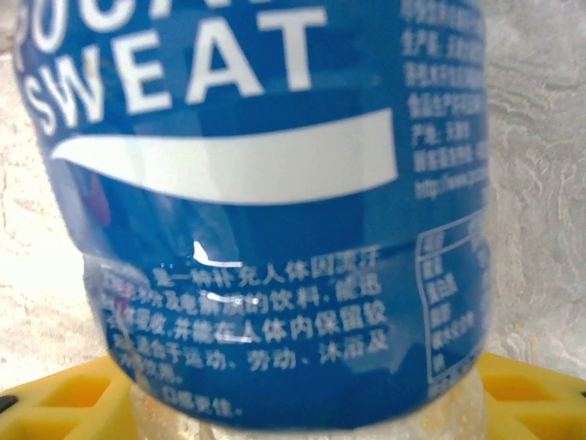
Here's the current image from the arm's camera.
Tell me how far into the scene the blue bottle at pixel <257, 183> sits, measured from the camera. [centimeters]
5.1 cm or so.

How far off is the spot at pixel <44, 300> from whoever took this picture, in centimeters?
Its depth is about 10.2 cm.

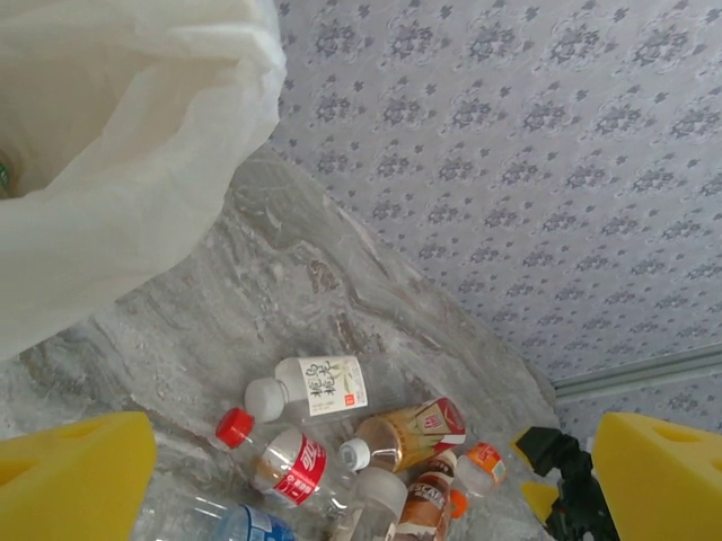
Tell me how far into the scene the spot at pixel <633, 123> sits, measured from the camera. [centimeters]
52.9 cm or so.

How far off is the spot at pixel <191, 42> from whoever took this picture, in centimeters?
Its depth is about 15.0 cm.

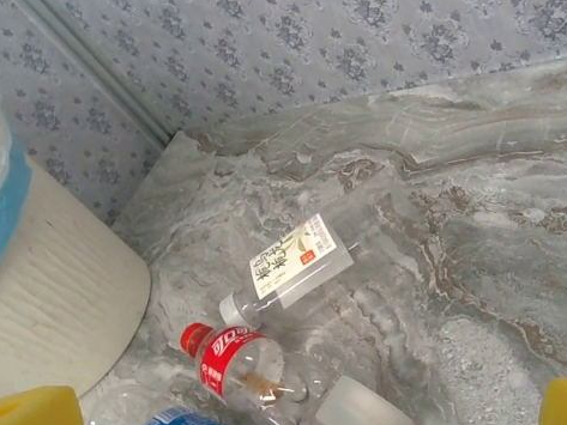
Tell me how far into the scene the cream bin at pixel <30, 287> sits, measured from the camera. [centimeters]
44.5 cm or so.

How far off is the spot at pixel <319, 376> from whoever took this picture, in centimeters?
Its depth is about 34.8 cm.

